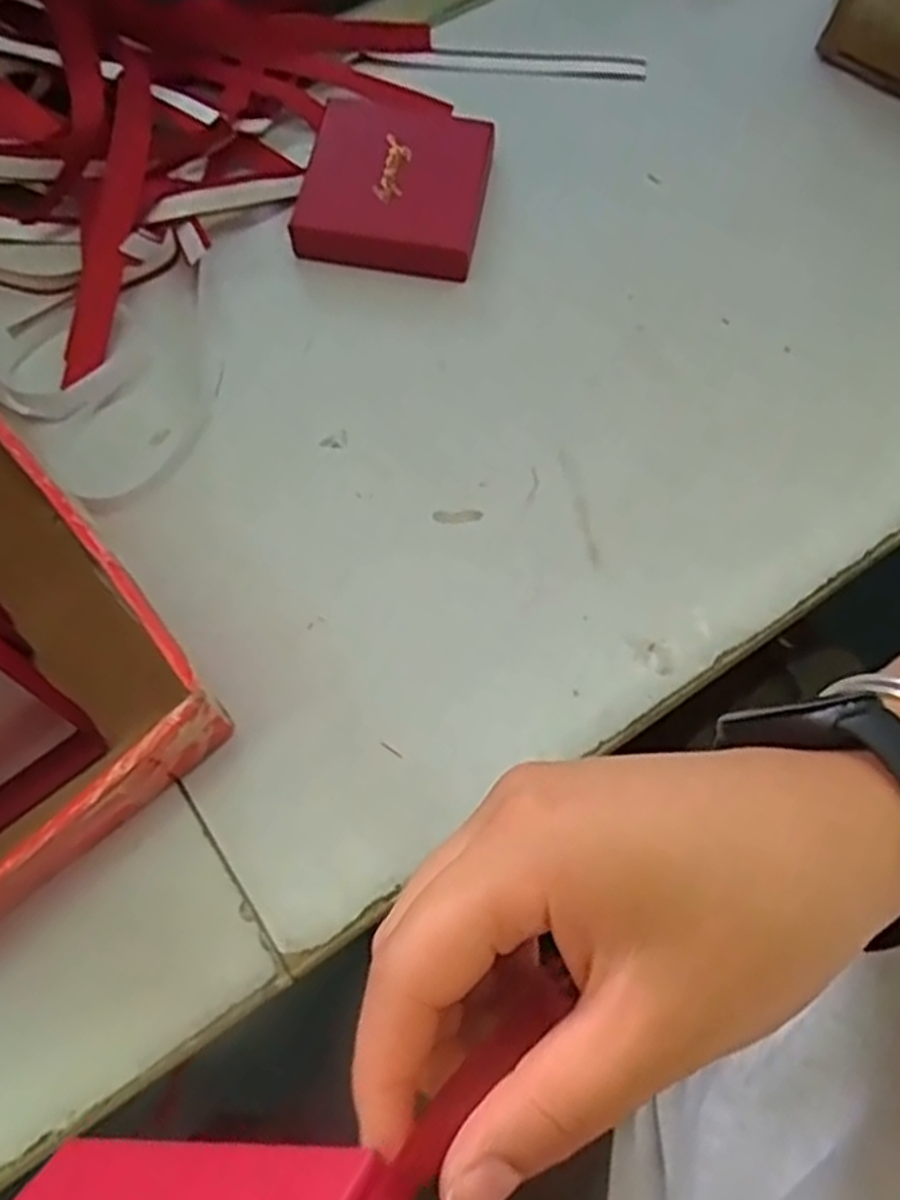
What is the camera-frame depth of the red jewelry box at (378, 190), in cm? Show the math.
Opposite edges: (305, 173), (484, 203)
Real span across the view: about 9.4 cm
Apparent span = sqrt((484 - 305)^2 + (203 - 173)^2) = 181 px
Focal length: about 900 px
Depth = focal length * real span / apparent span = 900 * 9.4 / 181 = 46.7 cm
